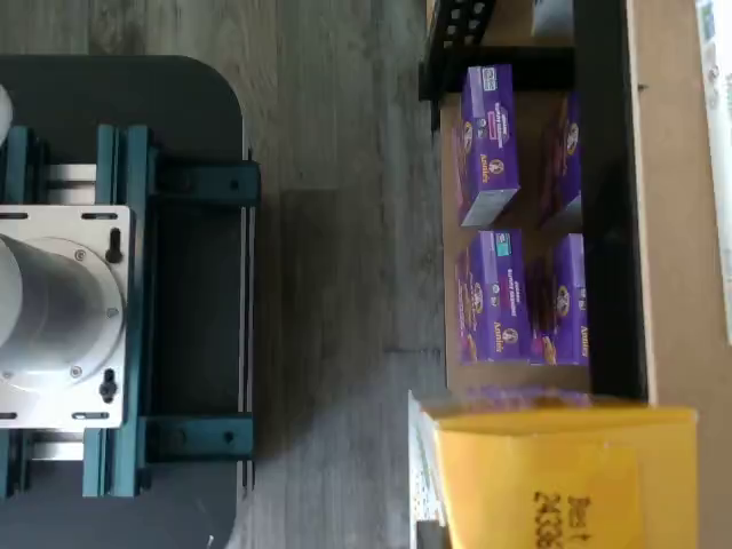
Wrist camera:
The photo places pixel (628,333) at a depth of 292 millimeters.
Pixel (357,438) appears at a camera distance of 976 millimeters.
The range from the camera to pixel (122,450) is 585 millimeters.
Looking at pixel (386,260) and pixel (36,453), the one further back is pixel (386,260).
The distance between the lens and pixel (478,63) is 902 millimeters.
